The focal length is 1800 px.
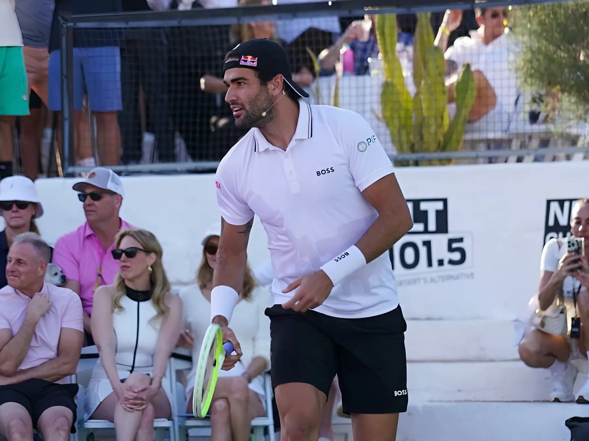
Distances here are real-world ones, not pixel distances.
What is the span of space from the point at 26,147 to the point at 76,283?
3403mm

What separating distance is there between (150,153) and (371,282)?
24.0ft

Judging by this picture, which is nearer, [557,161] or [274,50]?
[274,50]

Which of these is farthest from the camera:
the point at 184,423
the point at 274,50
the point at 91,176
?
the point at 91,176

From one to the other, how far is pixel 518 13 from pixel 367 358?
702cm

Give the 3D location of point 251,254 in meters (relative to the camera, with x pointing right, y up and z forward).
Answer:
(-0.33, -0.26, 13.91)

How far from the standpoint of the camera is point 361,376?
7.26 m

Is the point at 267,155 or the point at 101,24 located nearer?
the point at 267,155

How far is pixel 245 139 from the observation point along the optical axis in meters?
7.41

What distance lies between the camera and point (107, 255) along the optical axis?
1236cm

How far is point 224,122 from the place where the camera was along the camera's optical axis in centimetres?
1441

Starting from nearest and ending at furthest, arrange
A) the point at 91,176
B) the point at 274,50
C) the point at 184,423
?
1. the point at 274,50
2. the point at 184,423
3. the point at 91,176

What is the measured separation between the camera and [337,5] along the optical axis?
45.3 ft

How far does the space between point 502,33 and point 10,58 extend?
12.7ft

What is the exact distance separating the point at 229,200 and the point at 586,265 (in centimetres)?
486

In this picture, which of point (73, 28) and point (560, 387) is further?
point (73, 28)

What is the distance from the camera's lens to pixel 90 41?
46.4ft

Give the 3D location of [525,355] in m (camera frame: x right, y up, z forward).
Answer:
(1.55, -0.91, 12.08)

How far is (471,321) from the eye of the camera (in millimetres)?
13276

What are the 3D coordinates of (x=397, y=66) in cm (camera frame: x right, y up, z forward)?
(81, 121, 1406)

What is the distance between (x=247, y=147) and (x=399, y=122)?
684 centimetres

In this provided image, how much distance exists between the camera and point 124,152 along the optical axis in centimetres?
1435

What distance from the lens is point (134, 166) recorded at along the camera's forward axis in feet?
46.6
